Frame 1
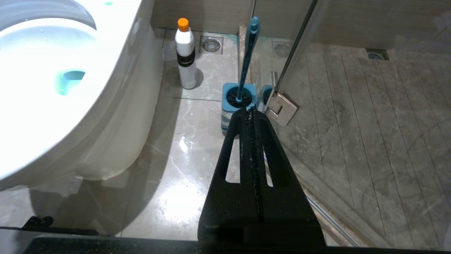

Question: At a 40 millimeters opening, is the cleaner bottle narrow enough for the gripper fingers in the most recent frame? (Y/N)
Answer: N

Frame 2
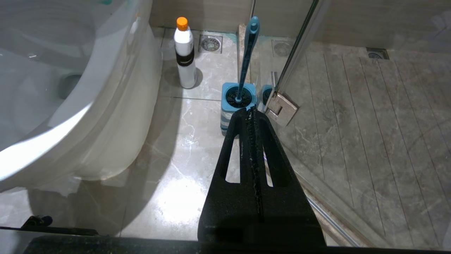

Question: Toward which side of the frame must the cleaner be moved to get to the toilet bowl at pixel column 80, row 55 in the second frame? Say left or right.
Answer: left

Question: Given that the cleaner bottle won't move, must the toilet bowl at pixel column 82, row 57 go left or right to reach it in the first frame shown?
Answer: right

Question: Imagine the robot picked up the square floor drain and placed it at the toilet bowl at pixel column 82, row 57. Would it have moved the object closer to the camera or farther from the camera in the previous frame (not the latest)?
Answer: closer

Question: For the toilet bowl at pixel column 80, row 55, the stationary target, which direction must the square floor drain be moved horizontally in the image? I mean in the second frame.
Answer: left

